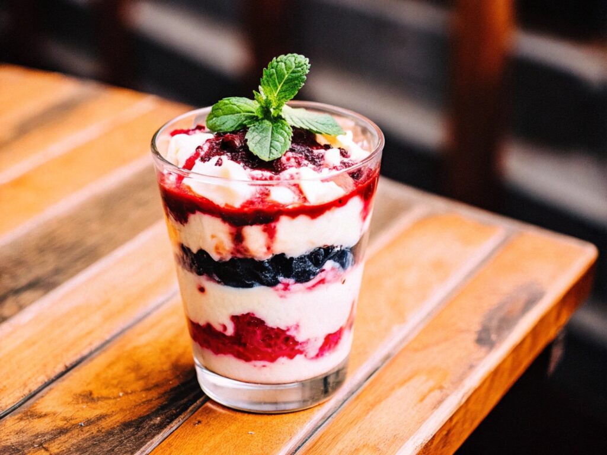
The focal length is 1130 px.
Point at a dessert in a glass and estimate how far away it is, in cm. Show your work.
Position in the image: (268, 238)
Edges: (271, 64), (271, 410)
Span in the image = 410 - 64 = 346 px
True span ~ 12.5 cm
Depth = focal length * true span / span in the image = 1130 * 12.5 / 346 = 40.8 cm
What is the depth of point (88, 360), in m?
0.458
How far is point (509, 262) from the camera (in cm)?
53.0
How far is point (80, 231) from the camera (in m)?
0.547
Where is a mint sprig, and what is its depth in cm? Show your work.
Position in the image: (272, 109)
Edges: (212, 130), (304, 82)
Span in the image = sqrt((304 - 212)**2 + (130 - 82)**2) = 104 px
True span ~ 3.8 cm
Depth = focal length * true span / span in the image = 1130 * 3.8 / 104 = 41.3 cm
